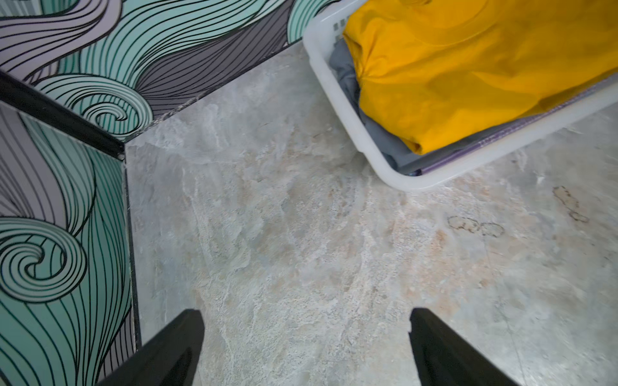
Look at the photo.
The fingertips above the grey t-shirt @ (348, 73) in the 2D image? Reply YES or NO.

NO.

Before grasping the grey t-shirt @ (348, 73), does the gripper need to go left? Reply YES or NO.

NO.

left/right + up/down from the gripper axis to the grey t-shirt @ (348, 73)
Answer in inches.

Right: 2.3 in / up: 3.6 in.

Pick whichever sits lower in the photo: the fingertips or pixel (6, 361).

Pixel (6, 361).

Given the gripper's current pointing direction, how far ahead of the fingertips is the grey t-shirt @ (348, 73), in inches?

11.0 in.

